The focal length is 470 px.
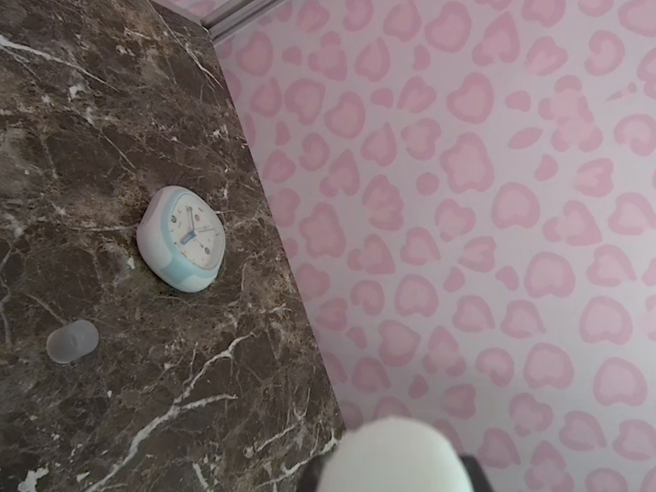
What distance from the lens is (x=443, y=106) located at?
70.2 cm

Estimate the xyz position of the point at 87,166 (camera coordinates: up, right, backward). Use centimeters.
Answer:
(7.4, -22.8, -48.6)

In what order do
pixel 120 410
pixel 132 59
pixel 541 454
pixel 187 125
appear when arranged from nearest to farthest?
1. pixel 120 410
2. pixel 132 59
3. pixel 187 125
4. pixel 541 454

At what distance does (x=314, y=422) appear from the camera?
0.668 meters

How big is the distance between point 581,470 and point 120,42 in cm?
82.7

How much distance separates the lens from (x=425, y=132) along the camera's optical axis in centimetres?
71.7

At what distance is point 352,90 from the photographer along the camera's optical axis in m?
0.756

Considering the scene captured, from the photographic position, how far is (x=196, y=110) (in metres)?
0.677

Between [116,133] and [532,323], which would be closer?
[116,133]

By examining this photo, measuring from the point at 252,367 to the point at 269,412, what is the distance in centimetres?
5.5

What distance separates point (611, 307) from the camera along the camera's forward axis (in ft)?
2.086

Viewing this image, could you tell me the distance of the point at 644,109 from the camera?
1.945ft

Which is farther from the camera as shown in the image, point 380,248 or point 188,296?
point 380,248

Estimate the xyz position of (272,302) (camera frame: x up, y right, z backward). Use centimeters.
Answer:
(-7.2, -7.3, -68.1)

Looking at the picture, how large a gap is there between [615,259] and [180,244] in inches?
22.64

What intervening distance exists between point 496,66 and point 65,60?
546 millimetres

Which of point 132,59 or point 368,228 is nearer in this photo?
point 132,59

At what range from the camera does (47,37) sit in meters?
0.493

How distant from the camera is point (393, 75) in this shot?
2.385 feet

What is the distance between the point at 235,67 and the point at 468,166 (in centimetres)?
43.6

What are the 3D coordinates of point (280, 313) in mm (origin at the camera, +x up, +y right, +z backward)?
(-87, -62, -685)

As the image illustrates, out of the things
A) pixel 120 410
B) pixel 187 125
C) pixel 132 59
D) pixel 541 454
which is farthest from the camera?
pixel 541 454

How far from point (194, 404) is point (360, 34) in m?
0.557
